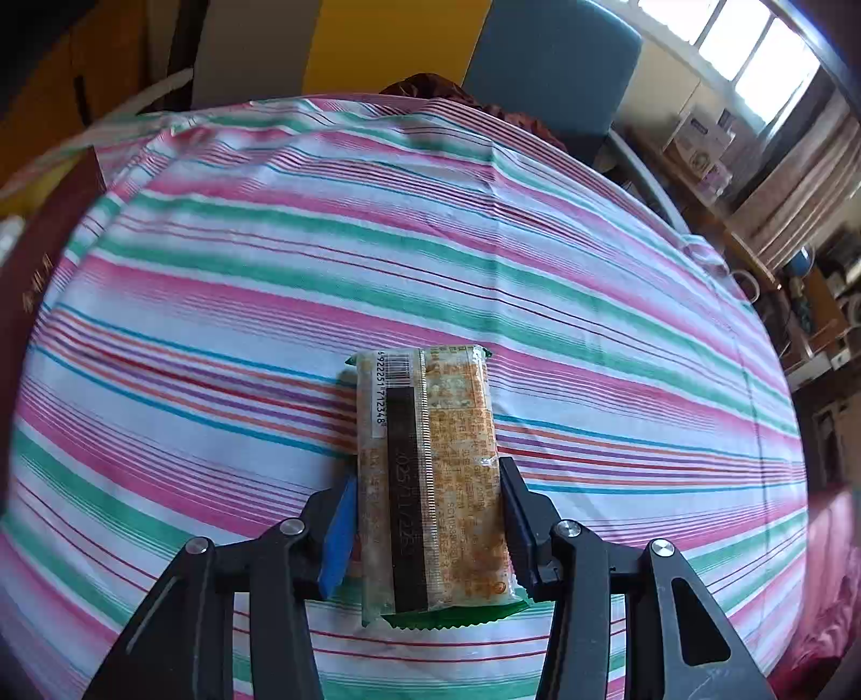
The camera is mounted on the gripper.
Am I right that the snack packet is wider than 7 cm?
nope

